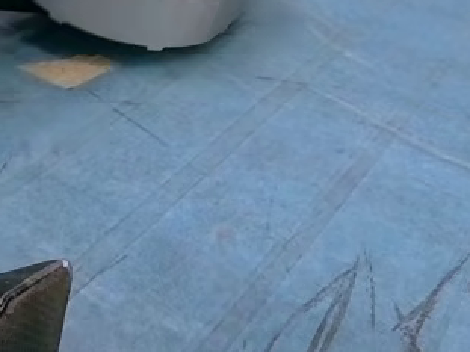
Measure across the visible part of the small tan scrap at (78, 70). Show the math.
True size ≈ 2.8 cm
Endpoints: (35, 78), (111, 65)
Size in pixels = √((111 − 35)² + (78 − 65)²) = 77 px
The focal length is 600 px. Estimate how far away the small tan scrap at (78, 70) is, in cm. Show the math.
Distance from the camera = focal length × true size / size in pixels = 600 × 2.8 / 77 = 21.8 cm
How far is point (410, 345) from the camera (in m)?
0.135
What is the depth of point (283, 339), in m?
0.137
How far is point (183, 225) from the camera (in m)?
0.162
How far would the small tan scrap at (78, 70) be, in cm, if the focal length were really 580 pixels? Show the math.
Distance from the camera = focal length × true size / size in pixels = 580 × 2.8 / 77 = 21.1 cm
